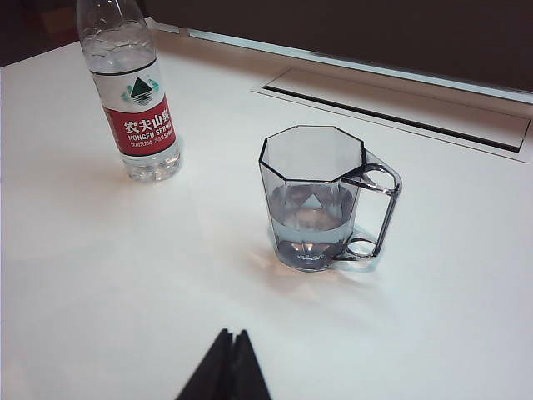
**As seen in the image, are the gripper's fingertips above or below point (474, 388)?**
Above

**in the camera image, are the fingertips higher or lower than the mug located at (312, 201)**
Lower

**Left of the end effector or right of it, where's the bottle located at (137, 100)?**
Left

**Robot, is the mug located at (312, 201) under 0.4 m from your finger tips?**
Yes

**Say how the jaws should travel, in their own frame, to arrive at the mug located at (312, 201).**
Right: 35 mm, then down: 60 mm, then forward: 167 mm

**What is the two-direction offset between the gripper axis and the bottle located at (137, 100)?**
Left: 129 mm, then down: 31 mm

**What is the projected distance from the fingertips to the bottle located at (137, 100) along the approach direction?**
304 mm

